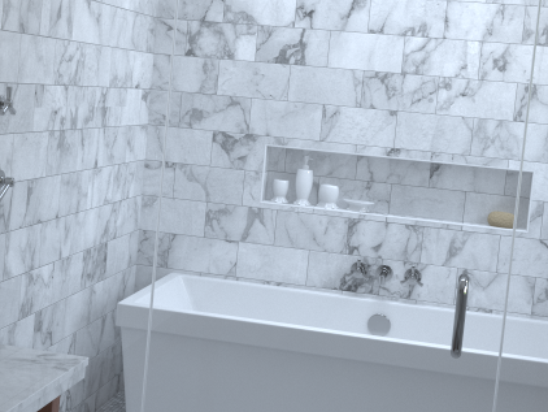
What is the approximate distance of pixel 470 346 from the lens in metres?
6.44

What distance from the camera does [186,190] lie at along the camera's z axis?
697cm

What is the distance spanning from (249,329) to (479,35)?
250 centimetres

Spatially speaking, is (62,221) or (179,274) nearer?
(62,221)

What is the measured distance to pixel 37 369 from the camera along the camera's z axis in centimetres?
258

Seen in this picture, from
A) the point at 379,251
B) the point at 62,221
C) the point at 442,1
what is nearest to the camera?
the point at 62,221

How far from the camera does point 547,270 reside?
663 centimetres

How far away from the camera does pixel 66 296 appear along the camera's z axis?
614 centimetres

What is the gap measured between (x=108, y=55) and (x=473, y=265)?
2.45 metres

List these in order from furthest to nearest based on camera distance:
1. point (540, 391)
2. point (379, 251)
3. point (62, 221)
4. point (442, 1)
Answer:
point (442, 1), point (379, 251), point (62, 221), point (540, 391)

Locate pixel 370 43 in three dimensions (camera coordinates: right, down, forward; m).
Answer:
(0.59, -1.00, 7.14)

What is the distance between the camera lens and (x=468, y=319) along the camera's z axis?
6.48 m

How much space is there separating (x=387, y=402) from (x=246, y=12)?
2.83 meters

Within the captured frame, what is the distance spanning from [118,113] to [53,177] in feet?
2.72

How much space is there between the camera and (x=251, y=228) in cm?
679

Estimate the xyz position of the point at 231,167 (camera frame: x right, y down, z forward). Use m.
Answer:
(-0.26, -0.24, 6.95)

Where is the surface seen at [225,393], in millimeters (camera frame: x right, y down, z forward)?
(-248, 941, 5825)

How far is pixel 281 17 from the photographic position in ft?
23.9

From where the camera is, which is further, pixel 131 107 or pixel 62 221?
pixel 131 107

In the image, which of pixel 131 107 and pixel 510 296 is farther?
pixel 131 107

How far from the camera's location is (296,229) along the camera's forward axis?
6743mm

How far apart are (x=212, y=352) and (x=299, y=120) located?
174cm

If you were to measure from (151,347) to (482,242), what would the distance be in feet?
6.56
